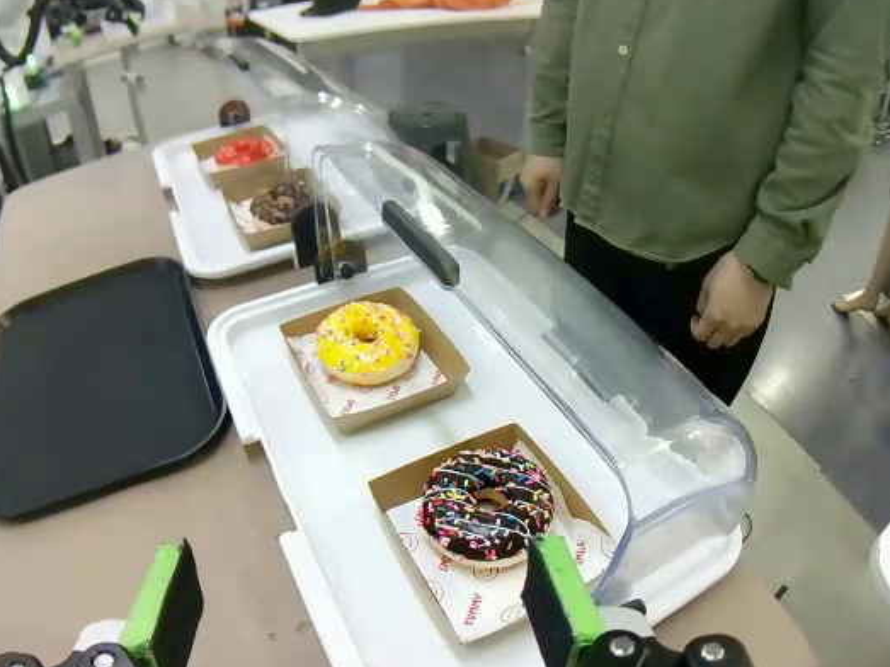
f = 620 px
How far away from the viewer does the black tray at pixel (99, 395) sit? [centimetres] Maybe 56.4 centimetres.
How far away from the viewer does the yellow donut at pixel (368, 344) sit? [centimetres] Maybe 56.8 centimetres.
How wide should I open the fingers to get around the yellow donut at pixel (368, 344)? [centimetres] It's about 9.0 centimetres across.
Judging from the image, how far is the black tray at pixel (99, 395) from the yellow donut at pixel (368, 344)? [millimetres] Estimated: 275 millimetres.
